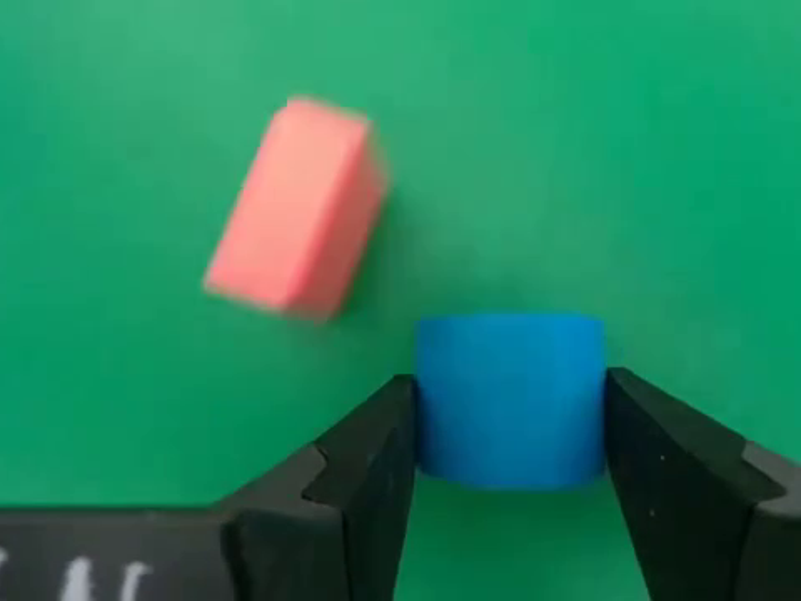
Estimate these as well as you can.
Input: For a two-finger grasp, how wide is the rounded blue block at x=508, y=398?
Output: My estimate is 3.2 centimeters.
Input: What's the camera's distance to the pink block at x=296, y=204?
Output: Approximately 8.5 centimeters.
